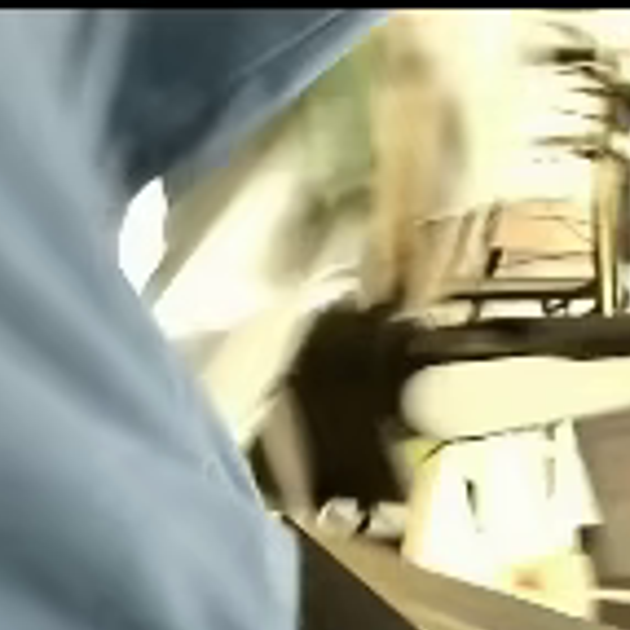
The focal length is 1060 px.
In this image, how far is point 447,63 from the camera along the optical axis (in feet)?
2.64

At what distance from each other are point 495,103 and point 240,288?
295 mm

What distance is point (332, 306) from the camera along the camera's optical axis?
800 mm

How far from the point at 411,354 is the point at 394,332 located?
2.3 centimetres

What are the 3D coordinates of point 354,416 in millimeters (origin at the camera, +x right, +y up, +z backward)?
(26, -67, -703)

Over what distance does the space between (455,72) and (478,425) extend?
0.28m

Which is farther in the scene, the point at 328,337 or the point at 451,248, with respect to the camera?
the point at 451,248

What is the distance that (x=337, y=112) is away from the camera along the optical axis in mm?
826

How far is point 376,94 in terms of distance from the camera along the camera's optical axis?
2.667 ft

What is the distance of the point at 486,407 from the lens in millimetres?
676

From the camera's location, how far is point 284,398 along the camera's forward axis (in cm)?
70.8

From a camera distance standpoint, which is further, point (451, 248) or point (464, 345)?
point (451, 248)

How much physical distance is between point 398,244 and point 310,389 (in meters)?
0.23

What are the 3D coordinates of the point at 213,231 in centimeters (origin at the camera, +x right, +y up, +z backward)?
(-6.3, 5.2, -66.4)

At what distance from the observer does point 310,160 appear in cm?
81.6

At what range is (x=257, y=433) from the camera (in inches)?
26.77

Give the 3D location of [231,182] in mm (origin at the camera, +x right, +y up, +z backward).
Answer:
(-54, 86, -692)

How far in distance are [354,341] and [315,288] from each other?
3.21 inches

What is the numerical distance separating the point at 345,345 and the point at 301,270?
10.1cm

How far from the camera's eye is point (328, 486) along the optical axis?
75.1 cm
